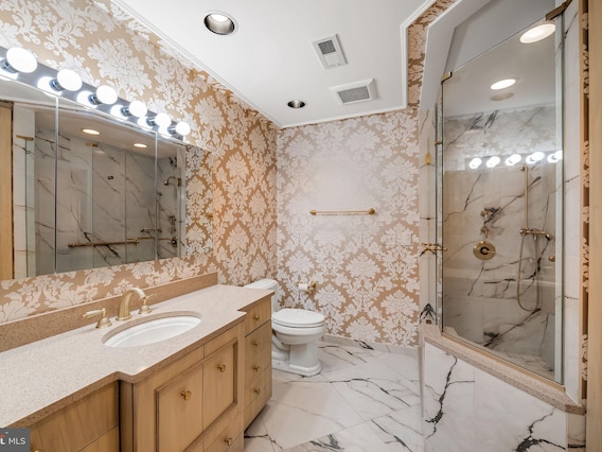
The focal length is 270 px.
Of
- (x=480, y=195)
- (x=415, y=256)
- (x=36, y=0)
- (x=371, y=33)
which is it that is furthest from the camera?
(x=415, y=256)

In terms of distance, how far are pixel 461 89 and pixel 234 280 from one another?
7.54ft

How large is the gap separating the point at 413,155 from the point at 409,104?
0.47 meters

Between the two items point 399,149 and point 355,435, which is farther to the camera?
point 399,149

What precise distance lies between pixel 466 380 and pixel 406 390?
864mm

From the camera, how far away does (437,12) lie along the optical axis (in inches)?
55.3

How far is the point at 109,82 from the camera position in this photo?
4.60 feet

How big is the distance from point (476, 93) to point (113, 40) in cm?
234

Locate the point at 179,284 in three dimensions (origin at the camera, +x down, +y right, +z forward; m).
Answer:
(0.39, -0.81, 1.75)

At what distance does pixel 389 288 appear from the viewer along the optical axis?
2.67 m

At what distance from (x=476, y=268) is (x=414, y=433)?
1.29 m

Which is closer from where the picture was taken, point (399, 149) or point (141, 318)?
point (141, 318)

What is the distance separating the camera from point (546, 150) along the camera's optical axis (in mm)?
1792

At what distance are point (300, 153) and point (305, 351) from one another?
2.02 metres

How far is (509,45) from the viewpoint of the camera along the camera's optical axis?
4.98 ft

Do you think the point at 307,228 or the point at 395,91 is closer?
the point at 395,91

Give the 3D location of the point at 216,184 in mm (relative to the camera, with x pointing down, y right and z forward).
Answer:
(-342, -692, 2167)

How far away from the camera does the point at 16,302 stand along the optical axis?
1.06 metres

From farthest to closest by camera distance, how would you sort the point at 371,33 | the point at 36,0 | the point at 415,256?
the point at 415,256 > the point at 371,33 > the point at 36,0

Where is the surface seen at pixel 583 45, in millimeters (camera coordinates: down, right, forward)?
(-680, 1061, 1027)

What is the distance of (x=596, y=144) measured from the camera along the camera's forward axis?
964 mm

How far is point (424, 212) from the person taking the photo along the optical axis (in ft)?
8.36

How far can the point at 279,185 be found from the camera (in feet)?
10.2
